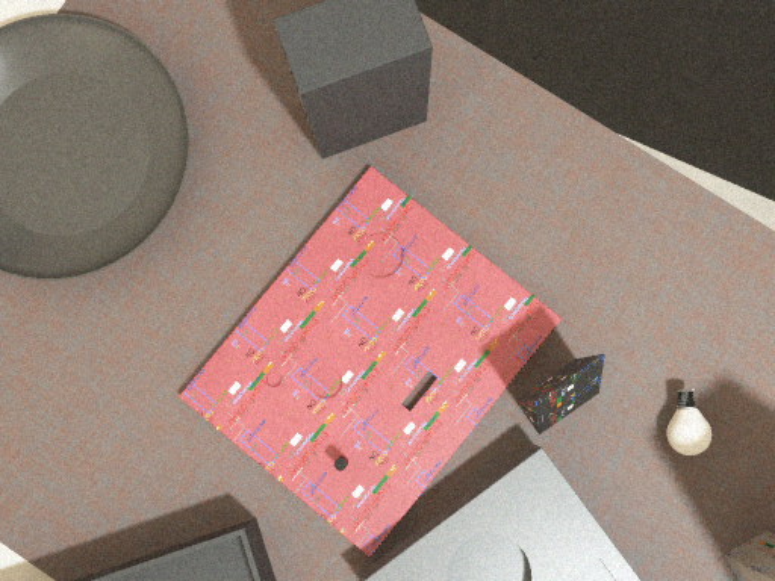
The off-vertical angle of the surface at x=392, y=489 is 90°.
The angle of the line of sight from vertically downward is 6°.
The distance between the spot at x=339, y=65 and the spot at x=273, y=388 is 21.8 centimetres.
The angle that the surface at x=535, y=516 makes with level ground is 0°.
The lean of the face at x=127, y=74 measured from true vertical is 63°.
